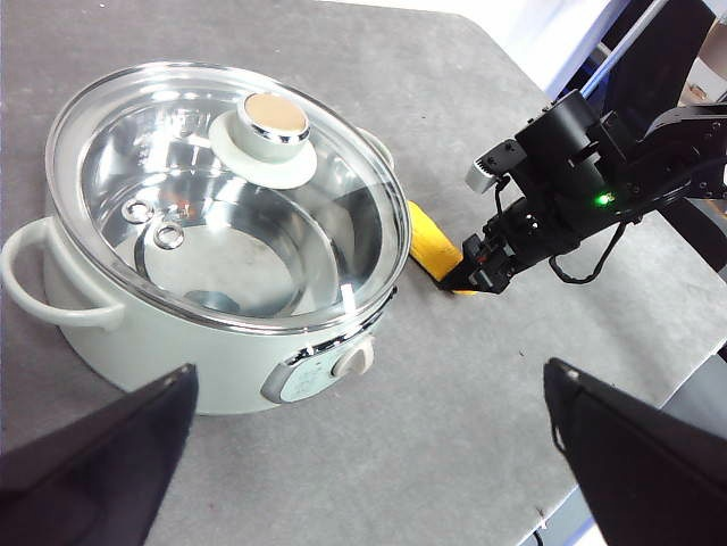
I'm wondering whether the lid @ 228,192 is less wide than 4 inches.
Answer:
no
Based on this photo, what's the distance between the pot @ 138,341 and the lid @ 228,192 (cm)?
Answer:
~18.8 centimetres
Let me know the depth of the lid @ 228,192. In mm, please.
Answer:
~451 millimetres
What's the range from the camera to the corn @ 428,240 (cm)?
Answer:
~55.6 centimetres
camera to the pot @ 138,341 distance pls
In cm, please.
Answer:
~29.8 centimetres
